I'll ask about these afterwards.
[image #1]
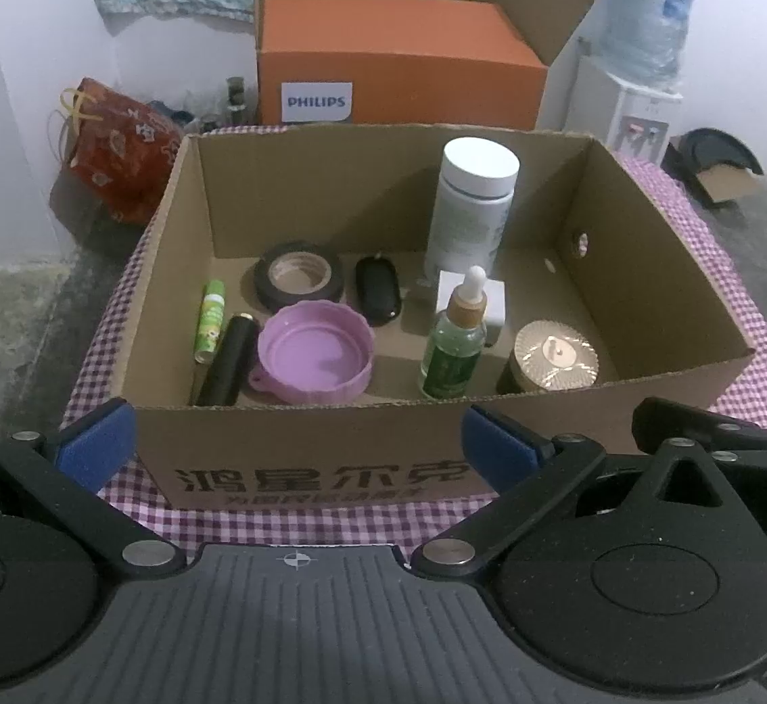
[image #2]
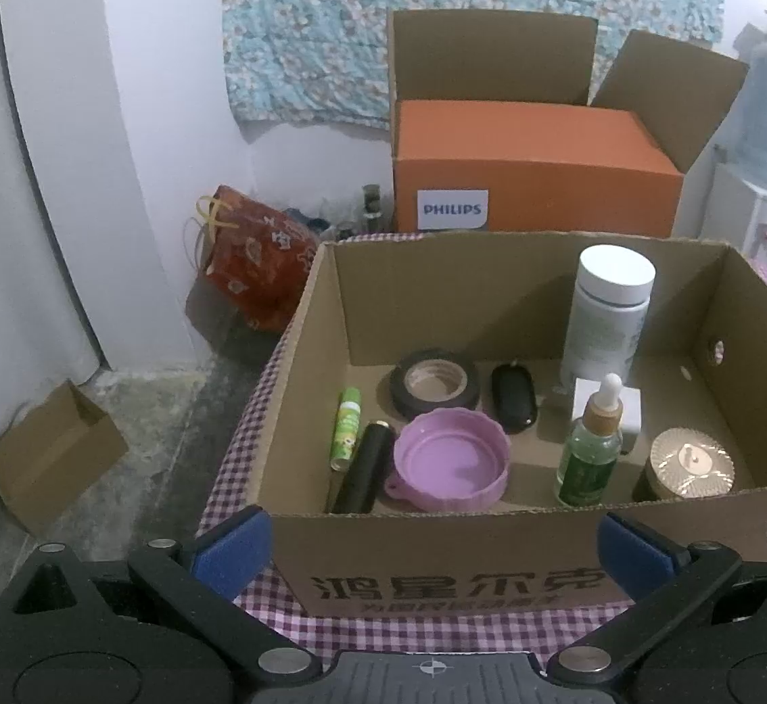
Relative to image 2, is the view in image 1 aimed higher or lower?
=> lower
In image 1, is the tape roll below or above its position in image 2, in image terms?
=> above
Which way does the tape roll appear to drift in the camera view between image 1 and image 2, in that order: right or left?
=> right
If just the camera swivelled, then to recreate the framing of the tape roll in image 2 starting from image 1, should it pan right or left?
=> left
